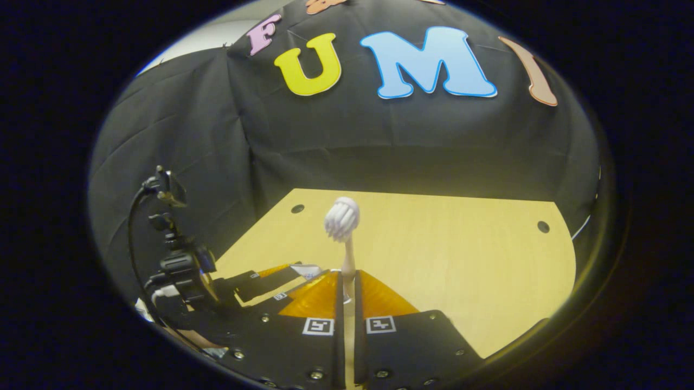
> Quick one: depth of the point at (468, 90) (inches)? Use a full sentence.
The camera depth at the point at (468, 90) is 11.6 inches.
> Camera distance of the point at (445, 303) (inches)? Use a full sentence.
From the viewpoint of this photo, the point at (445, 303) is 9.1 inches away.
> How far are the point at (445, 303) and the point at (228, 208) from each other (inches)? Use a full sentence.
distance from the point at (445, 303) to the point at (228, 208) is roughly 39.7 inches
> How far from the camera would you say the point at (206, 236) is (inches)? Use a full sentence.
The camera is separated from the point at (206, 236) by 26.4 inches.
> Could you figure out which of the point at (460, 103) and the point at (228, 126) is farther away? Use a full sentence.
In this photo, of the point at (460, 103) and the point at (228, 126), the more distant one is the point at (228, 126).
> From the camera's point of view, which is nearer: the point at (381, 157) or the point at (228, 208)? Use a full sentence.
Comparing the point at (381, 157) and the point at (228, 208), the smaller distance from the camera belongs to the point at (381, 157).
